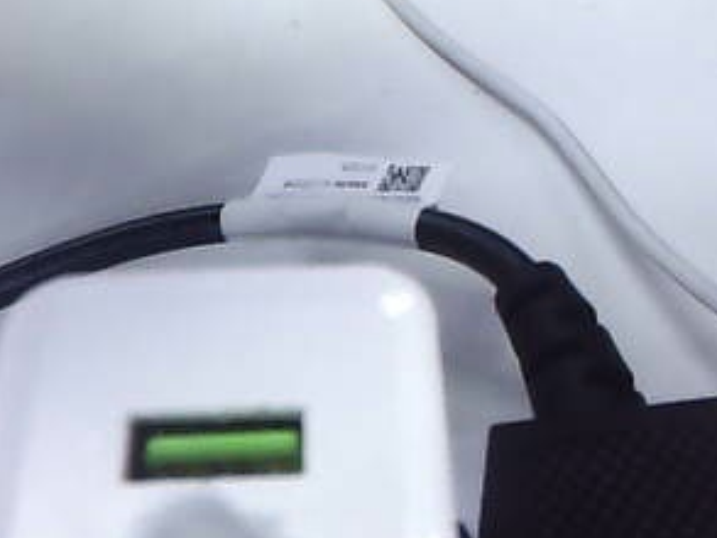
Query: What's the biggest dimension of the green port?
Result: 1.2 centimeters
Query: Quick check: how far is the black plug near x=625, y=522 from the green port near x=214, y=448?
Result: 6.5 centimeters
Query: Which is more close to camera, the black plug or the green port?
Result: The green port
